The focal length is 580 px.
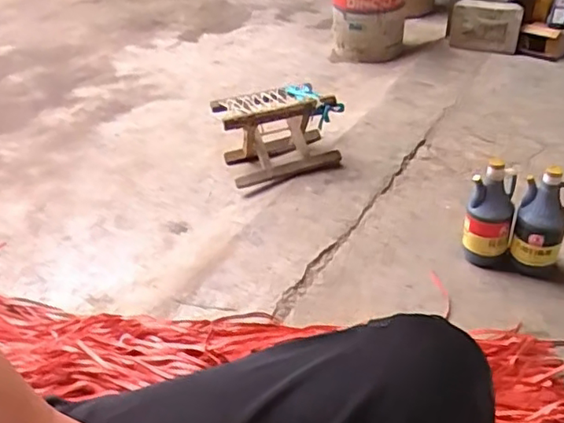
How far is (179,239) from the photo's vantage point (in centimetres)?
131.5

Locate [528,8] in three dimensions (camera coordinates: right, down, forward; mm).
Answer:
(957, -791, 2273)

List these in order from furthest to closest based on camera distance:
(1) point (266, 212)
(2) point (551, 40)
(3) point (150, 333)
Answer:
(2) point (551, 40), (1) point (266, 212), (3) point (150, 333)

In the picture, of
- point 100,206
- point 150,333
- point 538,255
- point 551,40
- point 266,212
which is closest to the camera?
point 150,333

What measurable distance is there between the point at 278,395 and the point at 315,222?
2.980ft

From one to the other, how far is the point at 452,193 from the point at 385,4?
1296 millimetres

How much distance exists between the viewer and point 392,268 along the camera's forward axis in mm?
1063

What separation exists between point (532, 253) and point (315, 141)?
0.749 metres

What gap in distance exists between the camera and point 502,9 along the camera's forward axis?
2.149m

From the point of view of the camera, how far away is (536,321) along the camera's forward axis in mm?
936

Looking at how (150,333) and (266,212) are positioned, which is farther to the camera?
(266,212)

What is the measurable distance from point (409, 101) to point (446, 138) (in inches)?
9.99

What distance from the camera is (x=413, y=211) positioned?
1.239 meters

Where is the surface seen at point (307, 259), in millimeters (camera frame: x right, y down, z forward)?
(48, 91, 1116)

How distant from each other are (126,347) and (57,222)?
2.290 ft

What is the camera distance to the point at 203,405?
35.3 cm

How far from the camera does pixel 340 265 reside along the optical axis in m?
1.099

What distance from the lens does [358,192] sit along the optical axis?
1.309m

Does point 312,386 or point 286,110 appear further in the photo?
point 286,110

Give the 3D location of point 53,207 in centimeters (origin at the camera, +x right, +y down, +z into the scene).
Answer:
(-61.3, -0.9, 156.0)

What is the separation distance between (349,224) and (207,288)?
324 mm

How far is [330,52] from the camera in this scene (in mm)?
2455
